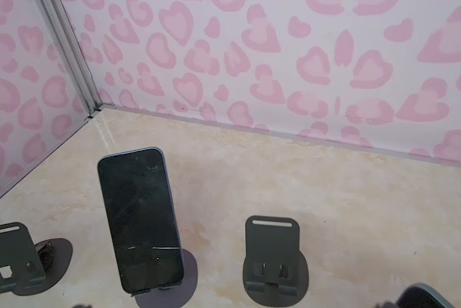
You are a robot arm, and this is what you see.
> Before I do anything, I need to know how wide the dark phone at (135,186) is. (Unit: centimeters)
About 7.0cm.
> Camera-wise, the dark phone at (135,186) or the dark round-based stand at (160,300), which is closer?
The dark phone.
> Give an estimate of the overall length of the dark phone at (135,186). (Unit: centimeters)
About 14.5cm.
